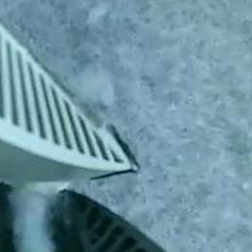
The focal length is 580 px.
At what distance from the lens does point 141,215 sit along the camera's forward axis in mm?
218

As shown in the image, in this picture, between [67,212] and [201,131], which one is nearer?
[67,212]

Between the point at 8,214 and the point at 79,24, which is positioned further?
the point at 79,24

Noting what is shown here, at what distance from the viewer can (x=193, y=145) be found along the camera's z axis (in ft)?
0.745

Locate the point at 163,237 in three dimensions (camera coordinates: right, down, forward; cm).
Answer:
(1.3, 4.1, 21.7)

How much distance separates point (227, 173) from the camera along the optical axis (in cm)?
22.6

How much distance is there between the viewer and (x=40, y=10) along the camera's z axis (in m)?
0.233

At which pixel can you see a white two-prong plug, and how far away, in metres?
(35, 232), 0.120 metres

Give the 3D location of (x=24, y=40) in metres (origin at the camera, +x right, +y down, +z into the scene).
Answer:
(-0.041, -0.035, 0.230)

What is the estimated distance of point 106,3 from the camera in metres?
0.237

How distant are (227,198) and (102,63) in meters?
0.071

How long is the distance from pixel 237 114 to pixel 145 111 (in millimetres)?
36

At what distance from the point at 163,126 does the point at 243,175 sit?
0.036m

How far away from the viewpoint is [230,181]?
0.225 meters

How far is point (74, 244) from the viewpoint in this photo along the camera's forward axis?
0.115m

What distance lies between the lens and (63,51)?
23.0 cm

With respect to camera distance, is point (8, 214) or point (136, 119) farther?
point (136, 119)
